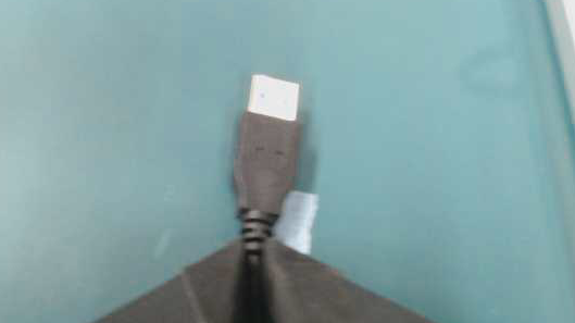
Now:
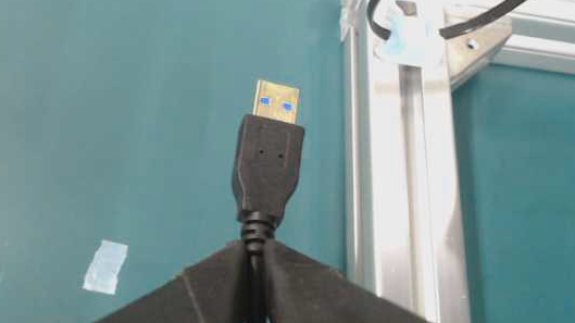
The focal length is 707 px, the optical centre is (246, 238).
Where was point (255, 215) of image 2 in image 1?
moved
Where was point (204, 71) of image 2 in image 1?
out of view
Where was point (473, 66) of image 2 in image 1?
out of view
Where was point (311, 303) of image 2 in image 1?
on the gripper
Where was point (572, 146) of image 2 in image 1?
out of view
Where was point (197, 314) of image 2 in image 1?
on the gripper
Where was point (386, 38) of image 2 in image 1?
out of view
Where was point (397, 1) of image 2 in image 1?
out of view
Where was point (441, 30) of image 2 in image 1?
out of view
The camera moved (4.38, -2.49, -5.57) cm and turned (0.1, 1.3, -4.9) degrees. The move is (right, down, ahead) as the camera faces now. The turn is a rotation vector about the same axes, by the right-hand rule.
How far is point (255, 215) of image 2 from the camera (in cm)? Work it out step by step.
Match in image 1: it moved, so can't triangulate
Estimated depth ≈ 16.0 cm
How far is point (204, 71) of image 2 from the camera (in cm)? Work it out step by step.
Match in image 1: out of view, so can't triangulate
Estimated depth ≈ 26.0 cm
